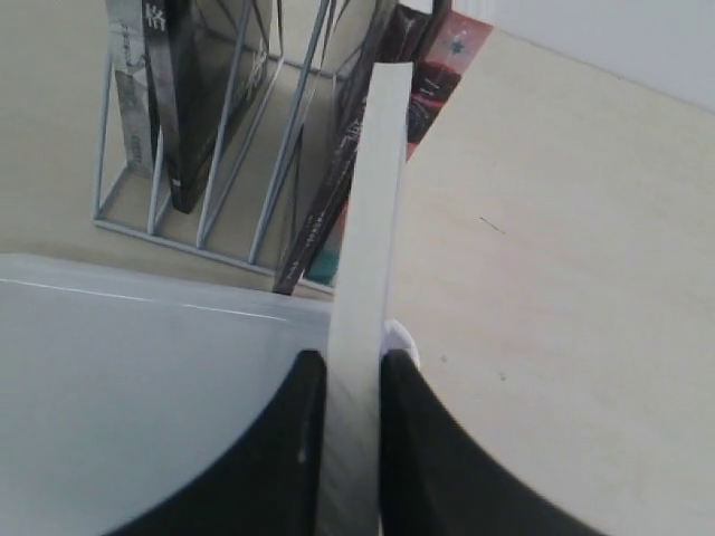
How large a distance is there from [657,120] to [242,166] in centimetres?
39.5

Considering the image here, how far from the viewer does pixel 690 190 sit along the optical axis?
1.599ft

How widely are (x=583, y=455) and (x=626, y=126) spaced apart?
1.026 ft

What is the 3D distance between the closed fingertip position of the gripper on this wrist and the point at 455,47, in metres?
0.130

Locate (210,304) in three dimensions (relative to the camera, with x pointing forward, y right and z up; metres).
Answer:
(0.318, -0.083, -0.034)

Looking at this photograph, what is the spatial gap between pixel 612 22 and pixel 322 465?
0.538m

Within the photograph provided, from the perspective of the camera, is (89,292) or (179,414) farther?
(89,292)

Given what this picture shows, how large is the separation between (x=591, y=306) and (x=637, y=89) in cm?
26.7

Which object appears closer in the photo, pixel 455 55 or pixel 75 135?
pixel 455 55

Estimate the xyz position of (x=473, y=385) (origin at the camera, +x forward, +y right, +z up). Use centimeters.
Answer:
(34.7, 7.4, -8.9)

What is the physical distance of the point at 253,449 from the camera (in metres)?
0.078

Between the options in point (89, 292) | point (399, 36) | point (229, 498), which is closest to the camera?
point (229, 498)

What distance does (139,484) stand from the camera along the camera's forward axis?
267 millimetres

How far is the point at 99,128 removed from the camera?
1.225ft

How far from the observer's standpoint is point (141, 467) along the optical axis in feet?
0.886

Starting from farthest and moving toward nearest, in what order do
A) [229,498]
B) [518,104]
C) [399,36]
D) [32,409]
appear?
[518,104] > [32,409] > [399,36] > [229,498]

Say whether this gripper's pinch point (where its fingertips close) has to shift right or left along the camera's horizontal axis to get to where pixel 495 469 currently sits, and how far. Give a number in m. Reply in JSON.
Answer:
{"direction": "right", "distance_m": 0.020}

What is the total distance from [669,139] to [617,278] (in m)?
0.185

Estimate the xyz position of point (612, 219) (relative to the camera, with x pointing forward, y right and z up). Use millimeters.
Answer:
(448, 208, 20)

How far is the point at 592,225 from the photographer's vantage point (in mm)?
440

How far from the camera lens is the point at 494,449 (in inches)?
12.99

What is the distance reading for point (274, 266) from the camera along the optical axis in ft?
1.169

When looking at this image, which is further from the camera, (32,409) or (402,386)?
(32,409)

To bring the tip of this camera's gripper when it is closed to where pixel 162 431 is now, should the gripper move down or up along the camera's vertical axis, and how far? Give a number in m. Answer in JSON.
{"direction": "down", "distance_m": 0.062}

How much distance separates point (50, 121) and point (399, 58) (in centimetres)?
28.2

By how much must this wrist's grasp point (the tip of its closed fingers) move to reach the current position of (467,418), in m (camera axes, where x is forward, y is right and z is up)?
(0.216, 0.069, -0.074)

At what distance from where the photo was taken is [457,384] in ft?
1.133
